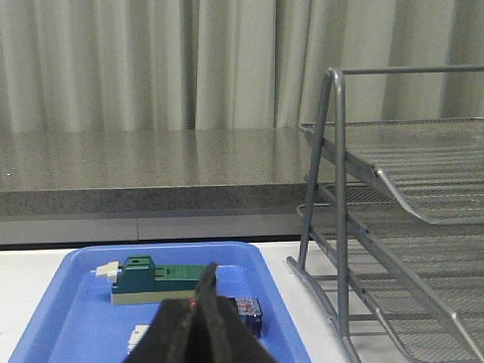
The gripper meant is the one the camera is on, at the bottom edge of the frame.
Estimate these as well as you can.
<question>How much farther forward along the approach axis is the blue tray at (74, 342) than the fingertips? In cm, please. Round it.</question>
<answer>31 cm</answer>
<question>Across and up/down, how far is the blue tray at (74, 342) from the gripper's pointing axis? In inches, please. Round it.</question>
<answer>left by 4 in; down by 8 in</answer>
